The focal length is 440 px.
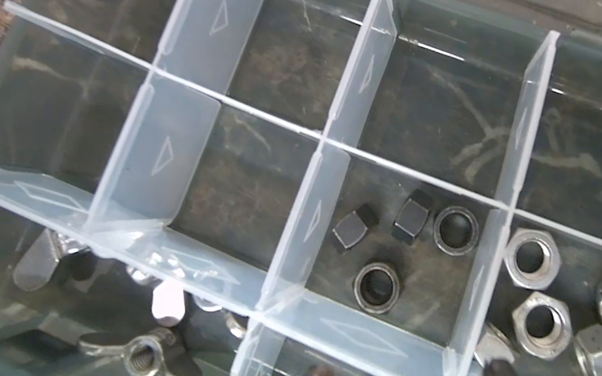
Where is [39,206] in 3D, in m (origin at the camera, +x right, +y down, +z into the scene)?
(-0.097, 0.005, 0.203)

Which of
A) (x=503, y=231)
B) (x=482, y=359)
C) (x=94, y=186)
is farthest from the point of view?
(x=94, y=186)

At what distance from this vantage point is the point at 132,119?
187mm

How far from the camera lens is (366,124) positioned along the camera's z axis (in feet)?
0.710

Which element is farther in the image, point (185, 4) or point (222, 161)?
point (222, 161)

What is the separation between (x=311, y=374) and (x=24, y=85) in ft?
0.655

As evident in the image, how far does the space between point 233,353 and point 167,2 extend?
0.172 metres

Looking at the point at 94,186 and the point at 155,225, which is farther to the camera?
the point at 94,186

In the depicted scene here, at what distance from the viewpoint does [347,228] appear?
19.6cm

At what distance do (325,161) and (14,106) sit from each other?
0.148 metres

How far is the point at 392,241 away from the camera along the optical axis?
211mm

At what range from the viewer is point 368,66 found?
0.602 ft

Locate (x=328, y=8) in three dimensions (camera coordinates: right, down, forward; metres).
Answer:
(0.015, -0.087, 0.225)

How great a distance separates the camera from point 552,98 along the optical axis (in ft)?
0.620

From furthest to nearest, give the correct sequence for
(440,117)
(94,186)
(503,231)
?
(94,186) > (440,117) > (503,231)

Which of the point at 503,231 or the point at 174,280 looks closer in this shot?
the point at 503,231

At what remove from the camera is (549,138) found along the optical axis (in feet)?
0.622

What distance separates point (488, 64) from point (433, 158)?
0.051 metres

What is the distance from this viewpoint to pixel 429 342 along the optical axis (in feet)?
0.650

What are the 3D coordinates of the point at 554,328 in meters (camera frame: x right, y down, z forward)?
(0.111, 0.058, 0.181)

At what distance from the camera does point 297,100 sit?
229 millimetres

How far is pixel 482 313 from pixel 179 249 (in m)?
0.130

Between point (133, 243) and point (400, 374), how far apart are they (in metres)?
0.113
